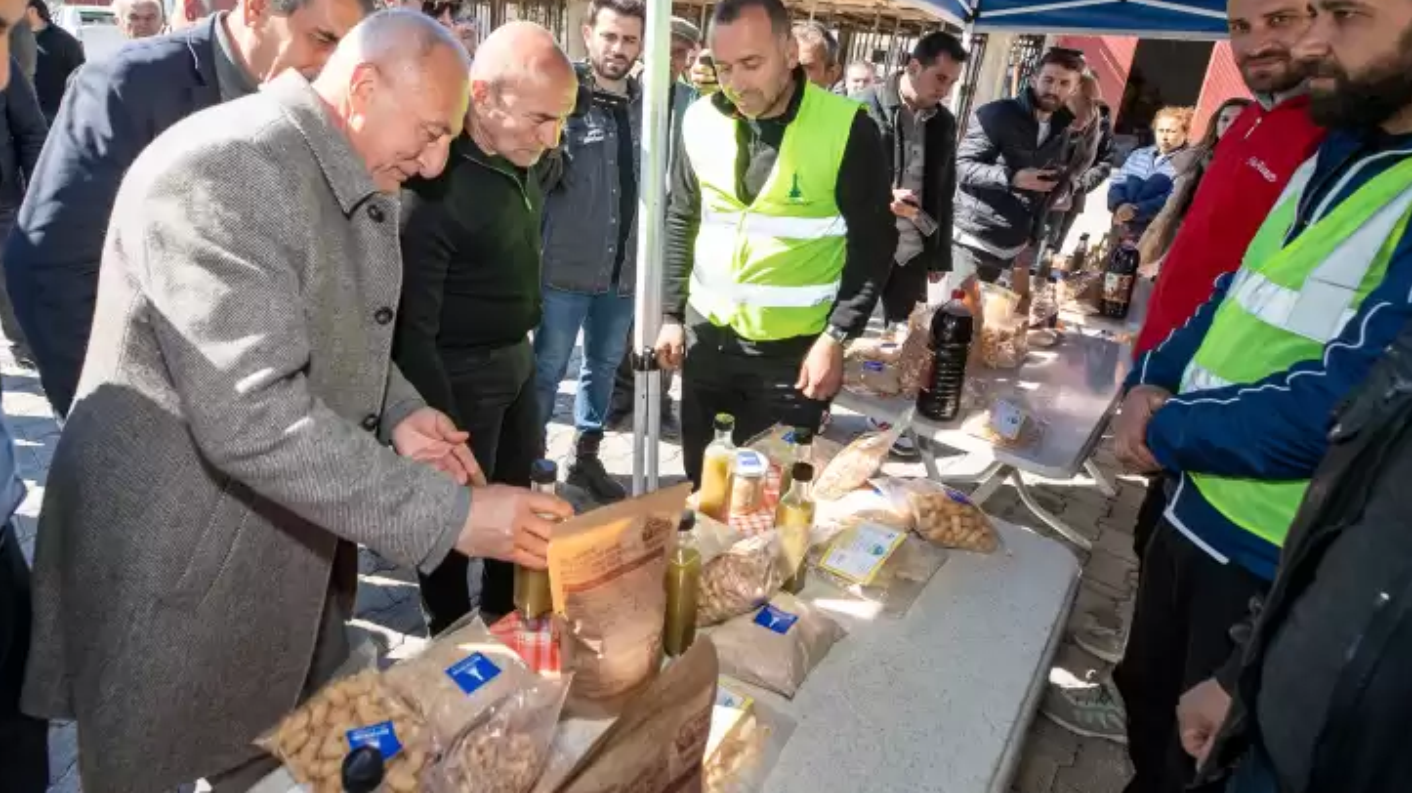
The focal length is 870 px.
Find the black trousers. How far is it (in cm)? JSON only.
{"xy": [498, 458], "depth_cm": 209.6}
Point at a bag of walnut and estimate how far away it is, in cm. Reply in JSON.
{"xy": [350, 731], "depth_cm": 90.8}
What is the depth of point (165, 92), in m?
1.766
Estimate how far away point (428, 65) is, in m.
1.183
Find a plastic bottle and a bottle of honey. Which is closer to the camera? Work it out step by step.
Plastic bottle: at (536, 577), depth ≈ 113.6 cm
Bottle of honey: at (717, 471), depth ≈ 142.9 cm
Comparison: 113.6 < 142.9
Closer: plastic bottle
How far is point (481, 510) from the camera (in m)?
1.080
